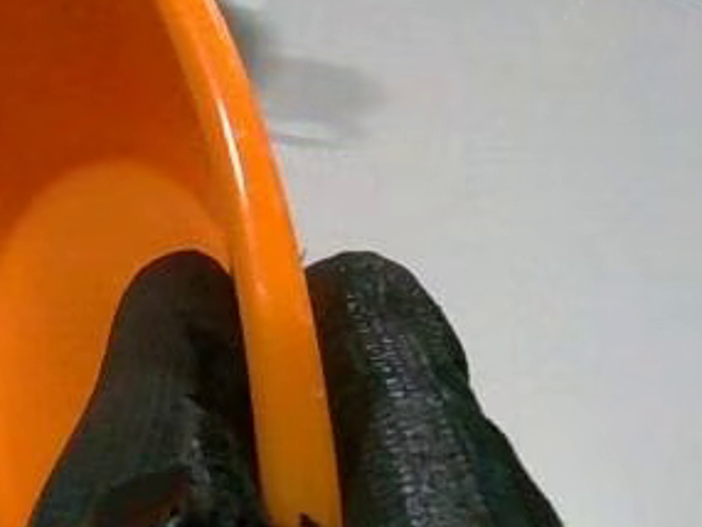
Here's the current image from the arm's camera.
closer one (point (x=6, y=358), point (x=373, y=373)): point (x=373, y=373)
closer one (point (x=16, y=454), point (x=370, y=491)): point (x=370, y=491)
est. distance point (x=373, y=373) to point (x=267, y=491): 0.012 m
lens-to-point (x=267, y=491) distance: 0.065 m
